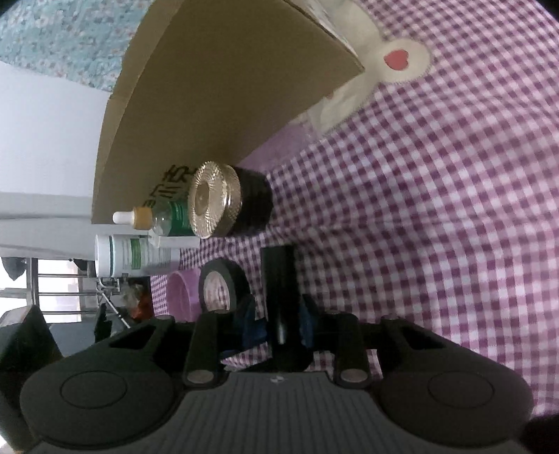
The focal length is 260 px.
For this photo, is the spot at pixel 257,60 or the spot at pixel 496,248 closer to the camera?

Should be the spot at pixel 496,248.

For this photo, is the spot at pixel 158,437 or the spot at pixel 372,180 closer to the camera?

Should be the spot at pixel 158,437.

For this photo, is the spot at pixel 344,124 or the spot at pixel 195,72 closer to the camera?

Should be the spot at pixel 195,72.

Depth of the spot at pixel 320,221 from the viewer?

Roughly 149 millimetres.

What's the straight distance from the spot at pixel 195,72 over to the spot at pixel 496,248?

Roughly 156 millimetres.

How far are the spot at pixel 158,437 and the spot at pixel 257,60 from each other?

I get 142 millimetres.

Based on this photo, what's the distance between the spot at pixel 320,221 and the spot at pixel 344,124?

About 58 millimetres, straight-line.

